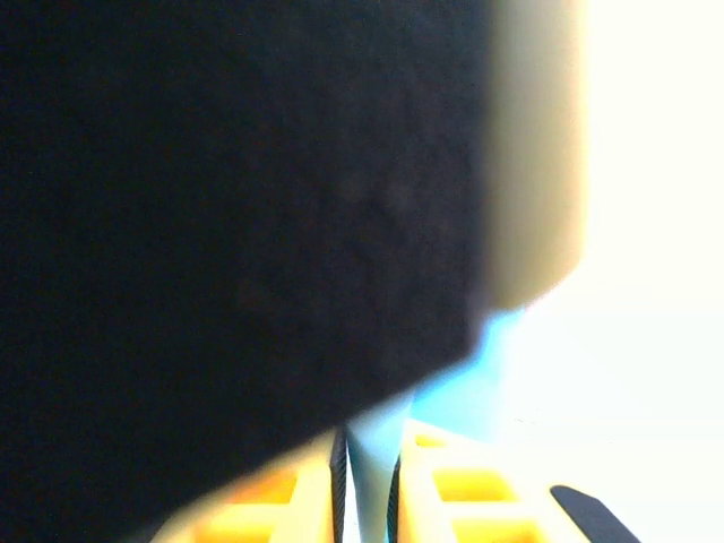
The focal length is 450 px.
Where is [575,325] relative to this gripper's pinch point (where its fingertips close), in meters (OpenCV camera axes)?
(0.043, -0.024, -0.003)

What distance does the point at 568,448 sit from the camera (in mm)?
88

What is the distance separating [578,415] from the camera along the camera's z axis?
0.09 metres

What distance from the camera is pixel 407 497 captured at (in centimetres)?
6.2

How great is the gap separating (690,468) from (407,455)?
0.180 feet

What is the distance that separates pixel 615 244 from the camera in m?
0.09

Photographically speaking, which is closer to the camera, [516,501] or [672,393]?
[516,501]

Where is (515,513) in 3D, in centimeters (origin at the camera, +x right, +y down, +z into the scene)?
(2.0, 3.1, 5.7)

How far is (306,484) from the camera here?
0.212ft

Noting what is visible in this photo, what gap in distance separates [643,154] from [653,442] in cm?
5.7

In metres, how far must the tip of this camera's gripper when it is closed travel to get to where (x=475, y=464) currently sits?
0.03

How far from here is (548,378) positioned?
0.09m

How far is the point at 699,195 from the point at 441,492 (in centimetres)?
7.5

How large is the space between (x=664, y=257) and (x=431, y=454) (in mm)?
60

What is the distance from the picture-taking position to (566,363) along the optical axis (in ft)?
0.29

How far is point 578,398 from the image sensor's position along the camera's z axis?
8.9 centimetres

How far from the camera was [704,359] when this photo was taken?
0.08 m

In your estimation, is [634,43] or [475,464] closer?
[475,464]

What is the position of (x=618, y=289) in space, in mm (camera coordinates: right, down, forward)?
(52, 3, 88)

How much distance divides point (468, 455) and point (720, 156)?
0.07 metres

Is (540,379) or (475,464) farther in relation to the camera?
(540,379)

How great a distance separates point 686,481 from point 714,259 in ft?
0.14

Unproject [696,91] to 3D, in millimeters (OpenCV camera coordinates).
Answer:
(67, -36, 87)
